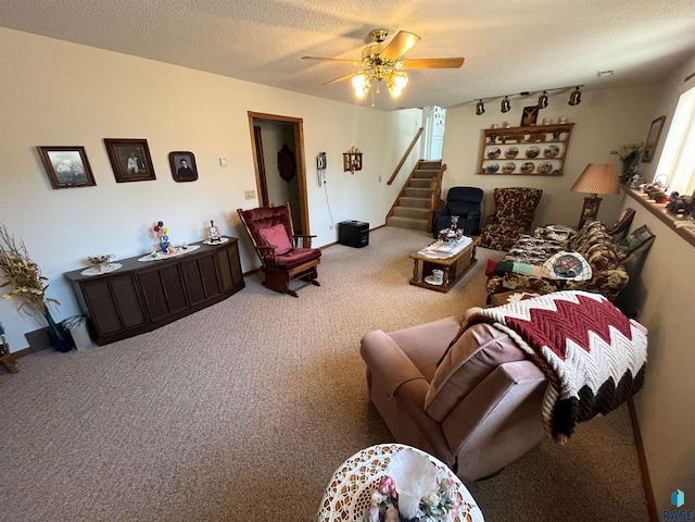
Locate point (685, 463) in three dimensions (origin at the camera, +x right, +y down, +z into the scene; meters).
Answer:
(1.35, 0.81, 1.08)

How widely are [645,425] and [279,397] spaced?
6.94 feet

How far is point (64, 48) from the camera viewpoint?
218cm

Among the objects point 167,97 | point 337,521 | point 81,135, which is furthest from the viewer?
point 167,97

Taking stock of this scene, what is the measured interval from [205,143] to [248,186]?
2.31ft

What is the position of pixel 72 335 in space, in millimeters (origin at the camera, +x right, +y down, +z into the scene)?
(-2362, 638, 2330)

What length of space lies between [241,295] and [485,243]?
410cm

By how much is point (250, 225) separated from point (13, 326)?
7.06ft

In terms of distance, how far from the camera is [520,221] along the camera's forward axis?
4789mm

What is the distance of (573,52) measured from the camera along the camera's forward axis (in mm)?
2576

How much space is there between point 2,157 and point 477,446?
3.60m

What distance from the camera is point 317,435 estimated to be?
159cm

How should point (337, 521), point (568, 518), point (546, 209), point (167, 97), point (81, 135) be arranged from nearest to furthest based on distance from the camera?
1. point (337, 521)
2. point (568, 518)
3. point (81, 135)
4. point (167, 97)
5. point (546, 209)

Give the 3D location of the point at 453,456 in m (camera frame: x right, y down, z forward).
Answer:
(0.40, 0.74, 1.02)

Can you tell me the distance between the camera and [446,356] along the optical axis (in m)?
1.04

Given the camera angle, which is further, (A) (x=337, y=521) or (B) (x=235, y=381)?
(B) (x=235, y=381)

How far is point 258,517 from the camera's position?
48.6 inches

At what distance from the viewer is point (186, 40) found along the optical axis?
2.22 m

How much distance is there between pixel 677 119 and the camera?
2.84 meters

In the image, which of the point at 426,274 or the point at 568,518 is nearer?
the point at 568,518

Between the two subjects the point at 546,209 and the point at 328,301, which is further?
the point at 546,209

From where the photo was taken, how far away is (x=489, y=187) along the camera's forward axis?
17.6ft

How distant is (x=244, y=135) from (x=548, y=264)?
143 inches
